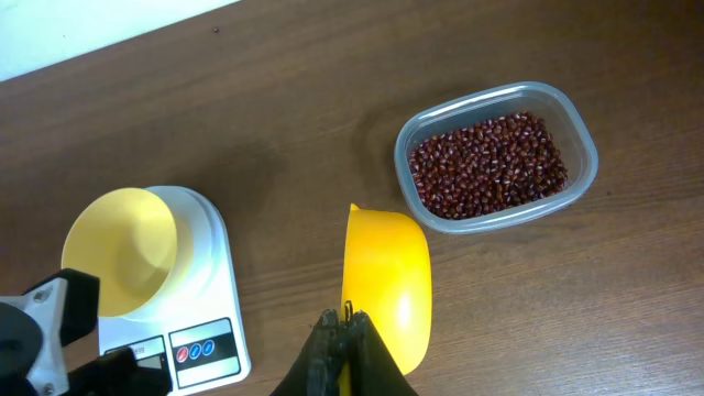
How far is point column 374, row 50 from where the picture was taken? 446 mm
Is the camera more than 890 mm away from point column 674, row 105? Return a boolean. False
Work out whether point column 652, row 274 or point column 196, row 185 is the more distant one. Point column 196, row 185
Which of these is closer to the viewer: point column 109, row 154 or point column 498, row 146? Point column 498, row 146
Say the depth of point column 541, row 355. 323 mm
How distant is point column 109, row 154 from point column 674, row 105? 662 mm
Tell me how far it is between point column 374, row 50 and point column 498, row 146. 205 mm
